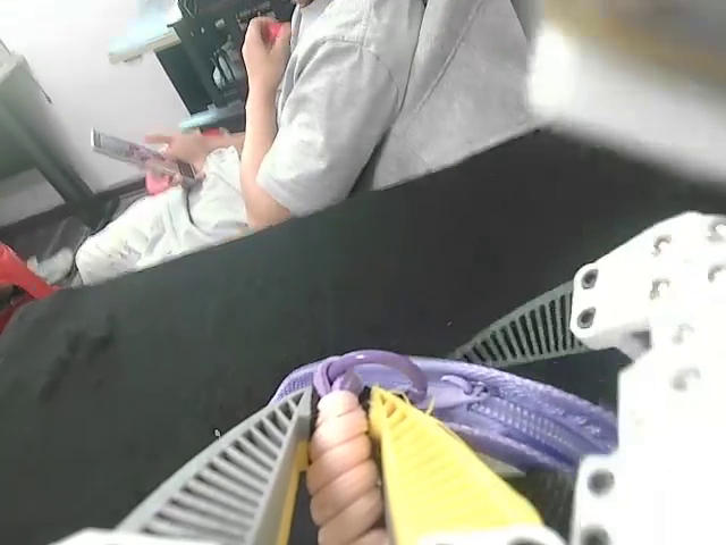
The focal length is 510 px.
**Question:** Which object has the greater depth, the purple pouch at (511, 412) or point (174, 317)?
(1) point (174, 317) (2) the purple pouch at (511, 412)
**Answer:** (1)

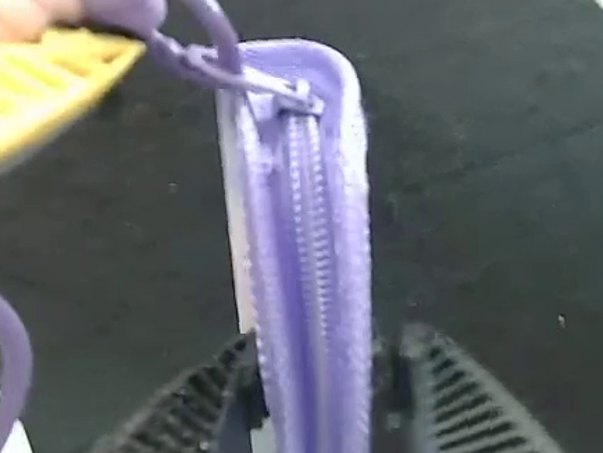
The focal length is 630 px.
**Question:** Which object has the greater depth, point (6, 122) or the zip at (306, 214)?
(1) point (6, 122) (2) the zip at (306, 214)
**Answer:** (2)

